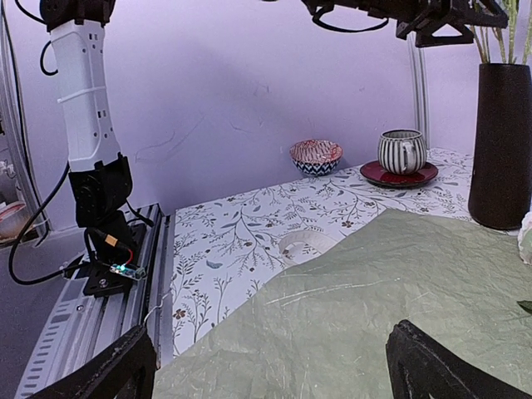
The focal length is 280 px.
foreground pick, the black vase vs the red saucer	the black vase
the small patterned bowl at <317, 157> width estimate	10.4 centimetres
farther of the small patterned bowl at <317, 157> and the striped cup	the small patterned bowl
